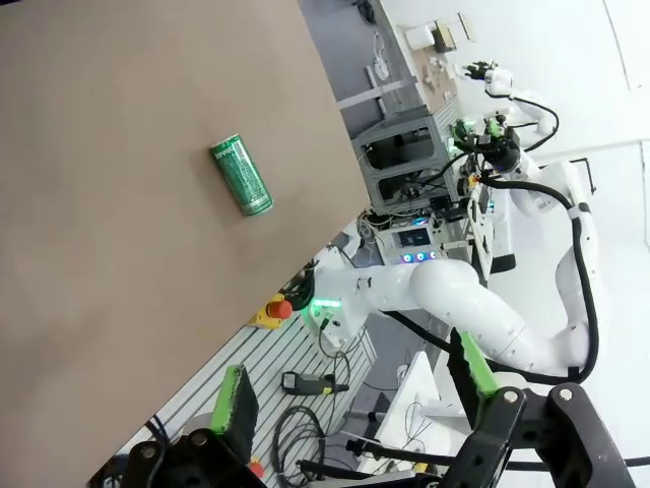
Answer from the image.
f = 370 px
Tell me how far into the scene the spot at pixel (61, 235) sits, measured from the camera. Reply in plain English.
It's roughly 35.8 cm from the lens.

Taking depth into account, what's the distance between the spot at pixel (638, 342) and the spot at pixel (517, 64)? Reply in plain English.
The distance is about 286.7 cm.

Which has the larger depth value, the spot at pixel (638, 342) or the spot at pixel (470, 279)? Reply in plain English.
The spot at pixel (638, 342), I'd say.

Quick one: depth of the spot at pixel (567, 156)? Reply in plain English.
Around 319.0 cm.

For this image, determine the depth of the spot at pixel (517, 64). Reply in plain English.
That's 305.2 cm.

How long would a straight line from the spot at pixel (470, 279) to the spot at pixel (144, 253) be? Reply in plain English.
60.6 cm or so.

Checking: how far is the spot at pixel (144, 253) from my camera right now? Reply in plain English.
45.3 cm from the camera.

